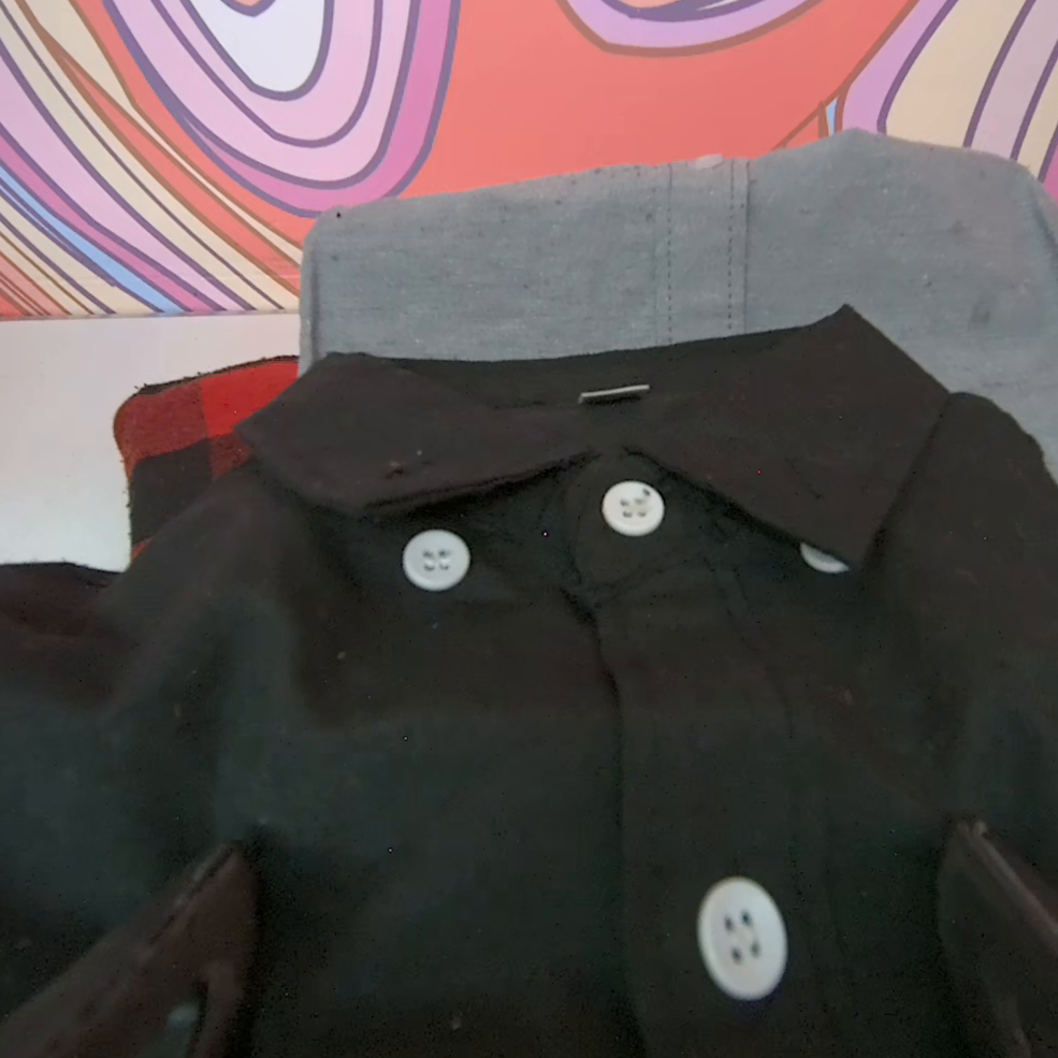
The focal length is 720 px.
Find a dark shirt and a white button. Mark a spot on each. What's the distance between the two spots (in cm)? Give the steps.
Dark shirt: at (864, 654), depth ~ 12.5 cm
White button: at (742, 937), depth ~ 9.1 cm
Difference across the image ~ 3.7 cm
Depth difference = 12.5 - 9.1 = 3.4 cm
Total distance = sqrt(difference across the image**2 + depth difference**2) = sqrt(3.7**2 + 3.4**2) = 5.0 cm
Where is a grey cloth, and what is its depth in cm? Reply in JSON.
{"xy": [635, 257], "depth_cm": 23.0}
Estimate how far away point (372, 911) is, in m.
0.093
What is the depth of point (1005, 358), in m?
0.224
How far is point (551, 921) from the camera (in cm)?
9.4
